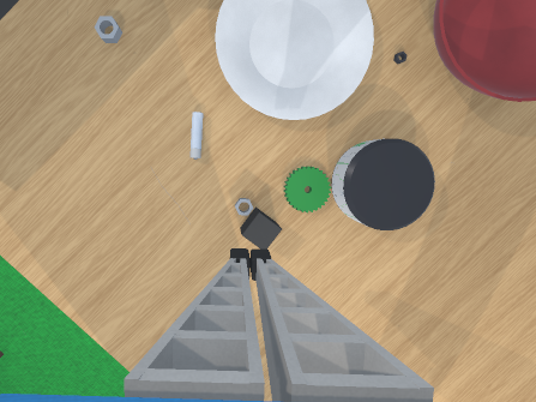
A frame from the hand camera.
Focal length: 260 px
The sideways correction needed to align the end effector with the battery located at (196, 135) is 1.8 in to the left.
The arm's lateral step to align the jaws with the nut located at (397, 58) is 5.9 in to the right.
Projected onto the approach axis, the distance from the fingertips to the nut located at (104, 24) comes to 4.6 in.
